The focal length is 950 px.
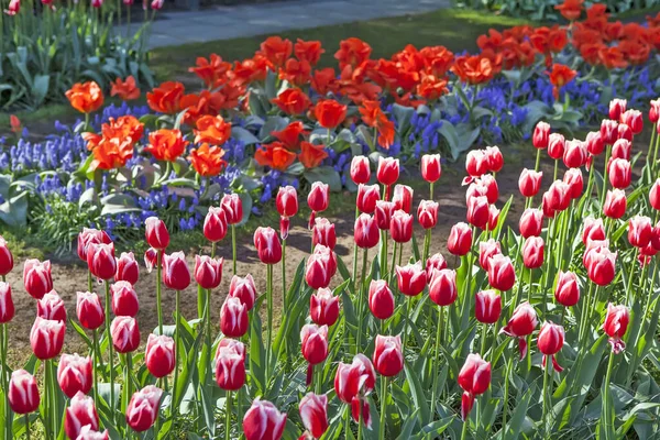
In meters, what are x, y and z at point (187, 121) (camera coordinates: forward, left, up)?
(5.14, 0.77, 0.53)

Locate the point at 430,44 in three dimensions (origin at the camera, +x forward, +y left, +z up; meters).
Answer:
(8.92, -0.94, 1.64)

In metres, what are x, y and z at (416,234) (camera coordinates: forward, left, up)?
(4.77, -0.43, -0.07)

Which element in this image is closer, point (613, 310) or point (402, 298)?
point (613, 310)

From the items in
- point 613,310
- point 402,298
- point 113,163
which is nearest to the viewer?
point 613,310

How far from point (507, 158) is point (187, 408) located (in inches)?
140

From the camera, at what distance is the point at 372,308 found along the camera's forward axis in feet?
7.25

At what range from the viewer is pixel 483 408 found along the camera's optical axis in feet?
8.20

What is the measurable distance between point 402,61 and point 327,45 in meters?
2.73

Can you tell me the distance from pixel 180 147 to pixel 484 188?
5.80ft

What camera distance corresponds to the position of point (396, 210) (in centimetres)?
268

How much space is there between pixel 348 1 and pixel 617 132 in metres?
7.70

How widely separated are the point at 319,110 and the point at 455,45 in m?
4.33

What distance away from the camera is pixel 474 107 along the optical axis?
605cm

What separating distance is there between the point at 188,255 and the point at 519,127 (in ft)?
8.91

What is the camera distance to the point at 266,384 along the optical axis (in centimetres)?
268

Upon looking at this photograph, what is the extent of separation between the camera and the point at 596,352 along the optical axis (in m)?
2.65

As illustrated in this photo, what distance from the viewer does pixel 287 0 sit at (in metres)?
10.9

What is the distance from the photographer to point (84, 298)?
2.07 metres

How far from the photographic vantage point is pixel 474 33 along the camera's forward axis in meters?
9.54

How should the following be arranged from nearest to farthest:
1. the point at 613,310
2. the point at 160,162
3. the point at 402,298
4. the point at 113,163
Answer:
the point at 613,310
the point at 402,298
the point at 113,163
the point at 160,162

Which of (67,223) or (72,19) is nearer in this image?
(67,223)

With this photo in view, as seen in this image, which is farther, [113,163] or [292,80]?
[292,80]
